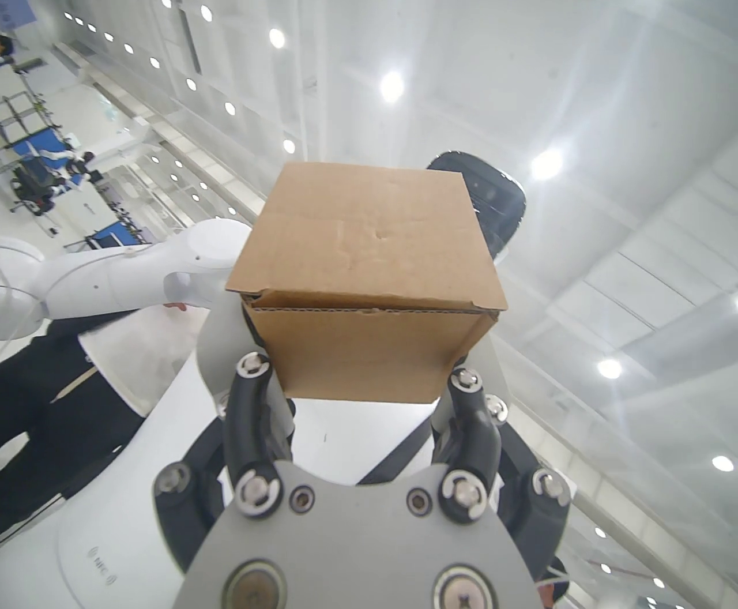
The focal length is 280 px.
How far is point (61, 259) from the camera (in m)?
0.35
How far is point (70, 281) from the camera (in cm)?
33.6
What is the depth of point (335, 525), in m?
0.06
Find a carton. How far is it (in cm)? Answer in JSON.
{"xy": [369, 254], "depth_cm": 8.9}
